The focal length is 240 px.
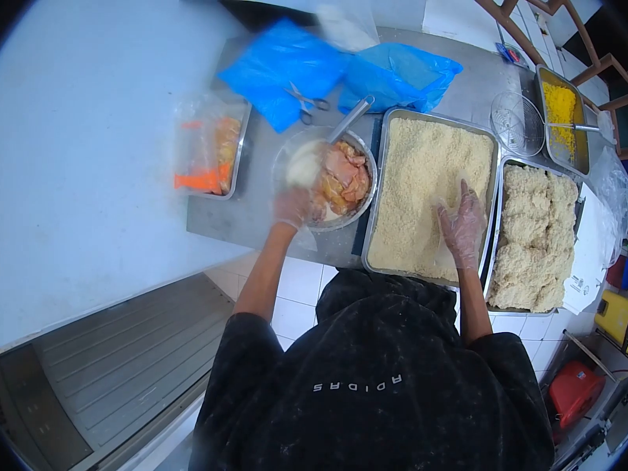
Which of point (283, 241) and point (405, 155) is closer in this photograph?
point (283, 241)

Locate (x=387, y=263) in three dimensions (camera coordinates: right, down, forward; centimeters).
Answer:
(17.1, 6.6, 54.2)

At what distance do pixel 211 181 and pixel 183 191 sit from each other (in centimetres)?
10.8

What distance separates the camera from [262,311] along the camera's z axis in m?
0.379

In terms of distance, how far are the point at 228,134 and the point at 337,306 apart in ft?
1.761

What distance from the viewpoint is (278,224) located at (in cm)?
45.0

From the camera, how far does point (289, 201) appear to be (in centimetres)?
47.8

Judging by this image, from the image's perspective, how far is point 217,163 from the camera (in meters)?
0.611

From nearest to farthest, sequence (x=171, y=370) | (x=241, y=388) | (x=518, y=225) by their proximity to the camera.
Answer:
(x=241, y=388)
(x=518, y=225)
(x=171, y=370)

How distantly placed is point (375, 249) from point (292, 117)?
0.400 m

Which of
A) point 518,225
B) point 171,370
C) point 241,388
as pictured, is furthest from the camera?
point 171,370

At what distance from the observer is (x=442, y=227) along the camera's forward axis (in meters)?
0.439

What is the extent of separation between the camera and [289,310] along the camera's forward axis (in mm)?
1495

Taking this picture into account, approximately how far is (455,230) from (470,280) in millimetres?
102

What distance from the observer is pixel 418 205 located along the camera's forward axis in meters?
0.500

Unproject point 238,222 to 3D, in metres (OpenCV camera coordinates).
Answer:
(-0.214, -0.038, 0.665)

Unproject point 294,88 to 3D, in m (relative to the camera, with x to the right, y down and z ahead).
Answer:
(-0.053, -0.401, 0.566)

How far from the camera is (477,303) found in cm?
35.4

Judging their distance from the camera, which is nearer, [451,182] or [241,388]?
[241,388]

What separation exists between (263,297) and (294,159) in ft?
1.065

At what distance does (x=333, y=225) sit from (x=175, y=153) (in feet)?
1.597

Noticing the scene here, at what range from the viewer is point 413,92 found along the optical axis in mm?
378

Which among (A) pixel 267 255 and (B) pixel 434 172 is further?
(B) pixel 434 172
